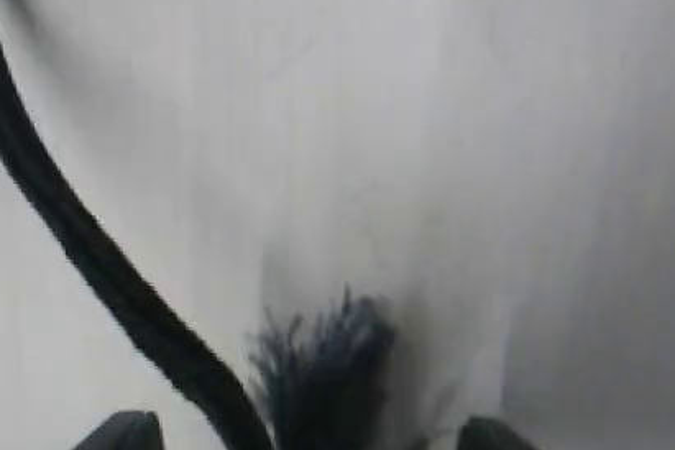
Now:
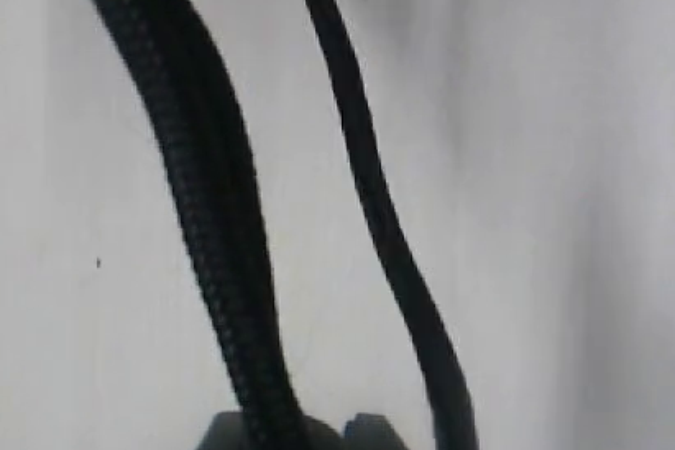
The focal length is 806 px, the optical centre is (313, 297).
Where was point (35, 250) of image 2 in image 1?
out of view
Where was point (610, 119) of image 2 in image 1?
out of view
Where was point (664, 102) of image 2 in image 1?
out of view
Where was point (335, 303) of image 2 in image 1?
[271, 42]
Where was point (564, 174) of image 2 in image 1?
out of view
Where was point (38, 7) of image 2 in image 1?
out of view
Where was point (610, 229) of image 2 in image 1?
out of view
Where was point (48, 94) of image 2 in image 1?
out of view
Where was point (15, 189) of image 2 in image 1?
out of view
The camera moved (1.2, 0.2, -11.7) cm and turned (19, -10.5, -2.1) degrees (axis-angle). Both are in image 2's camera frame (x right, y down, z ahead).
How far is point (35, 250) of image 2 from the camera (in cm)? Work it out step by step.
Same point in image 1: out of view, so can't triangulate
Estimated depth ≈ 34.5 cm
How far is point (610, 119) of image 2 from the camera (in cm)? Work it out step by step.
Same point in image 1: out of view, so can't triangulate
Estimated depth ≈ 20.9 cm
